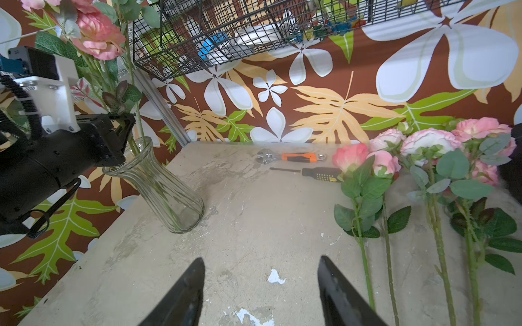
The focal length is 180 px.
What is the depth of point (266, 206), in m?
0.429
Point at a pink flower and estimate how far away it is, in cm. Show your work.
Location: (348, 157)
Opposite edges: (348, 145), (352, 171)
Apparent size = √((352 − 348)² + (171 − 145)²) = 26 px
Actual size ≈ 5.1 cm
Depth = focal length × actual size / apparent size = 180 × 5.1 / 26 = 35.3 cm
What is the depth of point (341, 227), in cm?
34.1
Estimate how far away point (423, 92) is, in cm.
36.0
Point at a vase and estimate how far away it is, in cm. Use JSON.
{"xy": [174, 203], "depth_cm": 41.3}
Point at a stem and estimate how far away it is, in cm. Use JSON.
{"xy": [385, 215], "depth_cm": 31.6}
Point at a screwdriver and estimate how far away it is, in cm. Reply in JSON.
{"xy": [321, 173], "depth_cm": 40.9}
